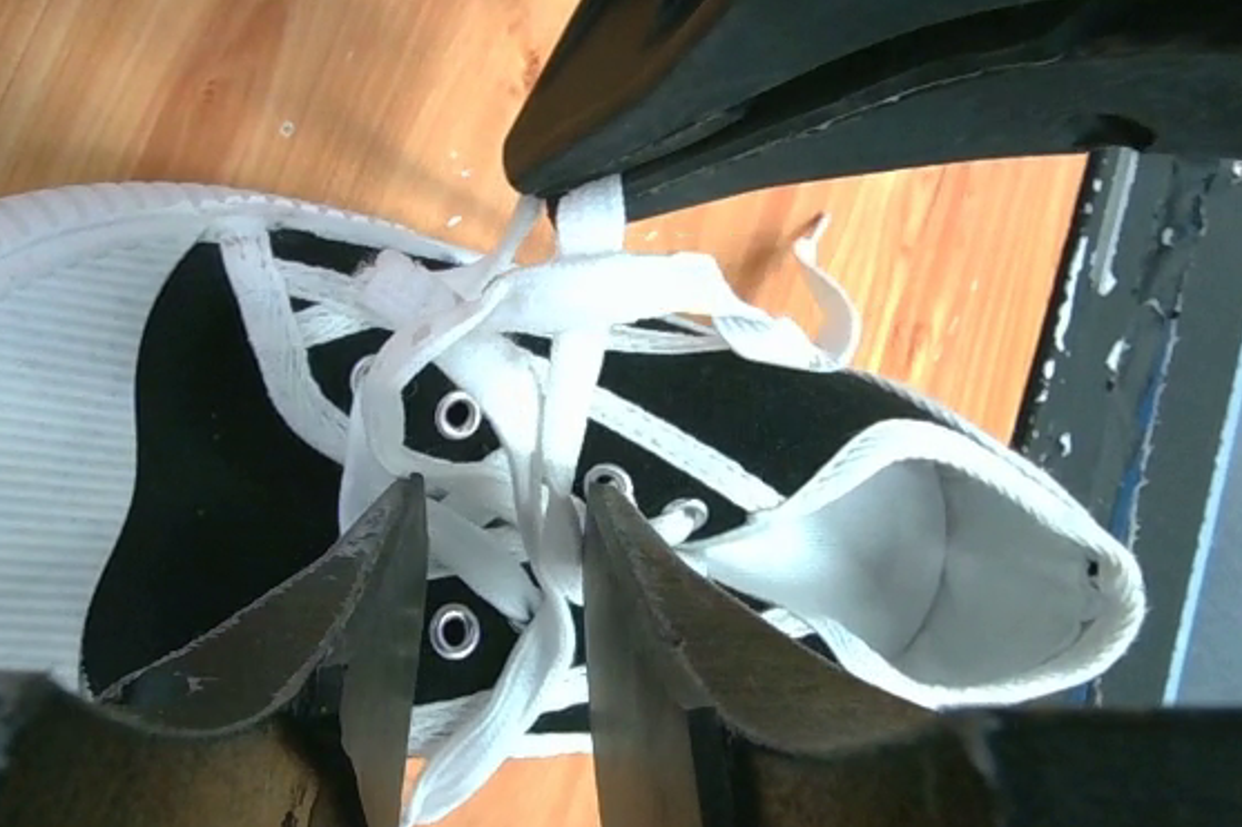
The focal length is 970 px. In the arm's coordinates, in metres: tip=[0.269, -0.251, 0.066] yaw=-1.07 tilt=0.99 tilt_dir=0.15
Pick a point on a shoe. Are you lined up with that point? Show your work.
Shoe: at (47, 400)
Going straight down, the gripper lands at: (505, 501)
Error right in the image ≈ -0.063 m
Error up in the image ≈ 0.015 m
Image right, in the arm's axes = (cos(yaw), sin(yaw)) = (cos(-1.07), sin(-1.07)) = (0.480, -0.877)
Image up, in the arm's axes = (-sin(yaw), cos(yaw)) = (0.877, 0.480)
Move = error right × image right + error up × image up = -0.063 × (0.480, -0.877) + 0.015 × (0.877, 0.480) = (-0.017, 0.062) m
Goal = tip + move = (0.269, -0.251) + (-0.017, 0.062) = (0.252, -0.189) m
Distance to move = √((-0.017)² + 0.062²) = 0.064 m
Lined up (within 0.02 m)? 0.064 ≥ 0.02, so no
